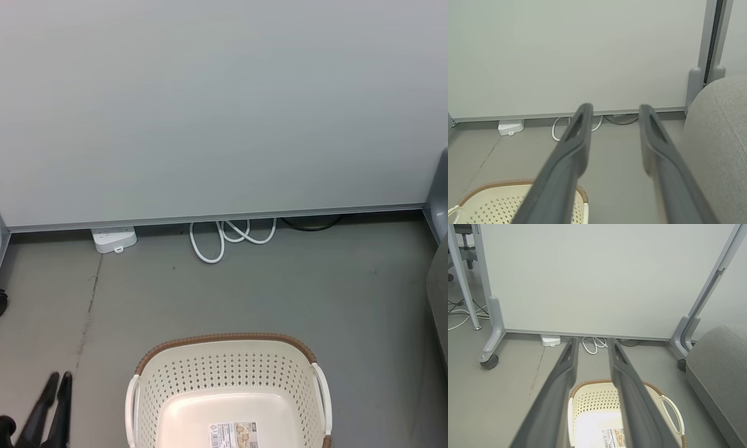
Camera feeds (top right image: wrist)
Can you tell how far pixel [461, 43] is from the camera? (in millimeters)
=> It's about 712 millimeters away.
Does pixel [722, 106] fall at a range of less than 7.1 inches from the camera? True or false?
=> false
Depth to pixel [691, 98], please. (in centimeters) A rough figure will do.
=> Roughly 76 centimeters from the viewpoint.
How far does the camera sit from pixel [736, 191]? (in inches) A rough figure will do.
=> About 11 inches.
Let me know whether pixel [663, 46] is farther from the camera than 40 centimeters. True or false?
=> true
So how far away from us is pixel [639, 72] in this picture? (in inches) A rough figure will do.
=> Looks like 28 inches.
